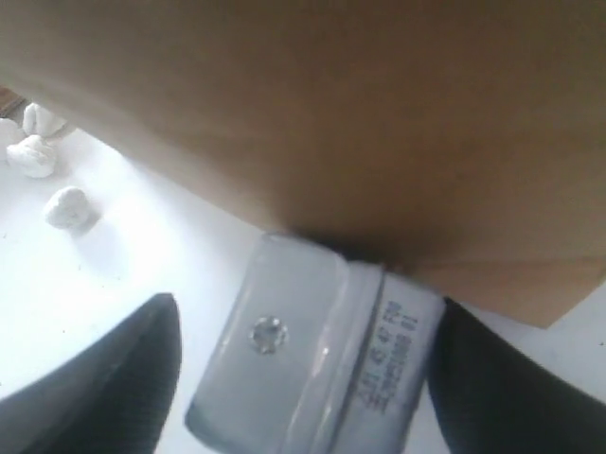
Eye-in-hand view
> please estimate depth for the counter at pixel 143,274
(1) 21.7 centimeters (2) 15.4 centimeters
1
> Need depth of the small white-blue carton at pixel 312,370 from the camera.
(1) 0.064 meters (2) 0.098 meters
2
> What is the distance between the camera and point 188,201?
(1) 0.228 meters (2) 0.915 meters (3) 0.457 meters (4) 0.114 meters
1
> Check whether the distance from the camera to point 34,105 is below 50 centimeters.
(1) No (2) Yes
2
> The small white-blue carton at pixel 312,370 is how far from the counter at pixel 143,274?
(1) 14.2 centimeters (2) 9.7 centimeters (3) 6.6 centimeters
1
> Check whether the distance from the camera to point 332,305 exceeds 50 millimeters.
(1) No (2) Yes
2
